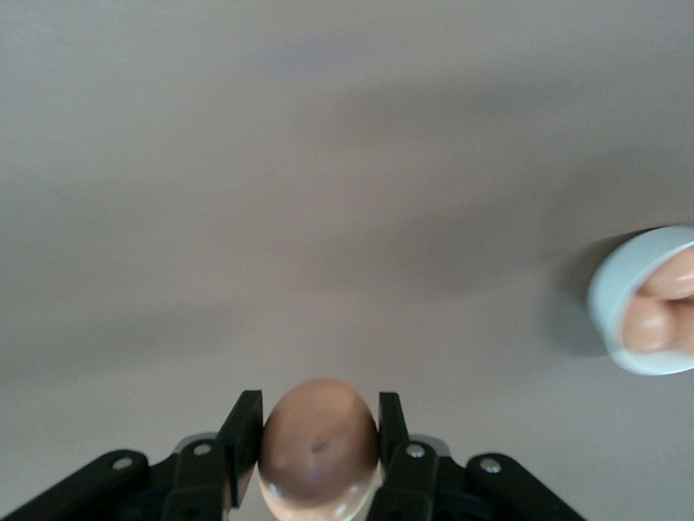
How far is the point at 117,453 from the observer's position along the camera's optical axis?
112 mm

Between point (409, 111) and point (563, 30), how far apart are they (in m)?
0.10

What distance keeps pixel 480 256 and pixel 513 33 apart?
0.15m

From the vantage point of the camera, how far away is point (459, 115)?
0.27 metres

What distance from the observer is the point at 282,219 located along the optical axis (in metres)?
0.29

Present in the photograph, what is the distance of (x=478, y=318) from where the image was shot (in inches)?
13.31

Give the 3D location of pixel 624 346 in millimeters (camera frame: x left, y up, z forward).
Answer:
(-209, -64, 316)

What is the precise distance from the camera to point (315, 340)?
1.084 ft

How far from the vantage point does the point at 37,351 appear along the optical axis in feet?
1.02

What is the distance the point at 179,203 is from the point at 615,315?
31.7 centimetres

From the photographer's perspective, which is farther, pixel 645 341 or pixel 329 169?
pixel 645 341

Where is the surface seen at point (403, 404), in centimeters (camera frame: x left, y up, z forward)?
(-4.8, -12.5, 37.0)

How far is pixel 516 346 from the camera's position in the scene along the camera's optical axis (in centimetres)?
35.5

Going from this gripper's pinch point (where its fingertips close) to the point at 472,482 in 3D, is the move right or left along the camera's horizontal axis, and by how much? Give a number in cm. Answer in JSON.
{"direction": "right", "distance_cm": 4.2}

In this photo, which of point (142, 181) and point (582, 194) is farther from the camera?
point (582, 194)

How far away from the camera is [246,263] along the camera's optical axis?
296mm

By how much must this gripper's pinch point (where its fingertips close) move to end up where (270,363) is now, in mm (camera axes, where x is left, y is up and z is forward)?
(53, -21, 172)

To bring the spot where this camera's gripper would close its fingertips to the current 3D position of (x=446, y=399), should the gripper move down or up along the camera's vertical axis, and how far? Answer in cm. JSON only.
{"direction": "down", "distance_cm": 6.3}

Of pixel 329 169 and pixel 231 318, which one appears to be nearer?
pixel 329 169

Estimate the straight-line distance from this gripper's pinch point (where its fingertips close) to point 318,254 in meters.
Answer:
0.15

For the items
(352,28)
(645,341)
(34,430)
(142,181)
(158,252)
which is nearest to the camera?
(352,28)

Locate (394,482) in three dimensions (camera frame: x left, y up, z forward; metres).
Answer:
(-0.011, -0.054, 0.102)

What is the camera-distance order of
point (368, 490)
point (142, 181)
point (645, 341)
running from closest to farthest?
point (368, 490) → point (142, 181) → point (645, 341)

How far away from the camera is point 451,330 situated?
341mm

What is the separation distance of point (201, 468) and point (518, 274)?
278 millimetres

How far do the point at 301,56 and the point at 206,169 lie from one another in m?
0.09

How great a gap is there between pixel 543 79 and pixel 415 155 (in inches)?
3.63
